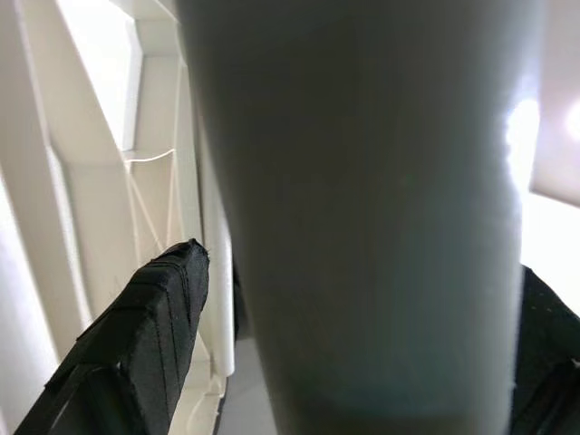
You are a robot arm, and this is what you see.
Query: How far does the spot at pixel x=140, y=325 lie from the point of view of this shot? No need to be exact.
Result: 7 centimetres
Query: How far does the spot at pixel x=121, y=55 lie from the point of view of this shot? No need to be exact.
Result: 28 centimetres
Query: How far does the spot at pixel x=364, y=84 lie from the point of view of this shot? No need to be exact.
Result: 5 centimetres
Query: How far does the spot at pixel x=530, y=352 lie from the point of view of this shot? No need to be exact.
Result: 7 centimetres
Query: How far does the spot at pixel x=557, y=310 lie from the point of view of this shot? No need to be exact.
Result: 6 centimetres
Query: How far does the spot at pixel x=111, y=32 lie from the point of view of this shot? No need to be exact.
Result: 26 centimetres
